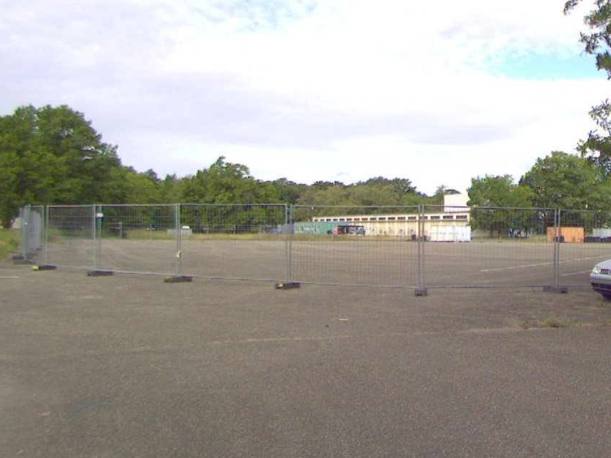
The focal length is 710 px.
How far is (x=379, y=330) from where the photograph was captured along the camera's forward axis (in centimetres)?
1031

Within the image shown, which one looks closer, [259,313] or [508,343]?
[508,343]

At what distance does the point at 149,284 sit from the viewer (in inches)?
693

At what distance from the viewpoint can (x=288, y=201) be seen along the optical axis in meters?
17.9

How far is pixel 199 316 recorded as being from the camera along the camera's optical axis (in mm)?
12007

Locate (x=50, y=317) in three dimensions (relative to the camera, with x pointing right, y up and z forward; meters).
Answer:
(-3.85, -1.32, 12.08)

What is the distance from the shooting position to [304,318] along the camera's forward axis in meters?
11.8

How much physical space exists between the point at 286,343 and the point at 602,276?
8153 millimetres

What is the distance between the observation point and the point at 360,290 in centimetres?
1582

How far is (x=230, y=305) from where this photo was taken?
43.8 feet

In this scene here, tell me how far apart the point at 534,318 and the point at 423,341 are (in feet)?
10.9

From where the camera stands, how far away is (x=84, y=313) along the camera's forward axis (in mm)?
12369

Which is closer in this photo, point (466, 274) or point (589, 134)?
point (589, 134)

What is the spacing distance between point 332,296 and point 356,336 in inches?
202

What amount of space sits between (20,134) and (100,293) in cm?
6700

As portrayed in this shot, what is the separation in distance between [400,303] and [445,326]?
8.95 feet

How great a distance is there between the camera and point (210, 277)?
65.7 feet

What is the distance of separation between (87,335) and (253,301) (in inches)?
168

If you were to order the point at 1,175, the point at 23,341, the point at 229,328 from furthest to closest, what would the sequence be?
the point at 1,175
the point at 229,328
the point at 23,341

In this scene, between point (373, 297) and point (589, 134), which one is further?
point (373, 297)

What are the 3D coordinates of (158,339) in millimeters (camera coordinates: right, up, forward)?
(-1800, -1359, 9652)

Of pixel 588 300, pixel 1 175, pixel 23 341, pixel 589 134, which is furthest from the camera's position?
pixel 1 175

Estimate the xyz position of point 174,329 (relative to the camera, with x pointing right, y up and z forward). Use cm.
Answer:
(-176, -134, 1054)
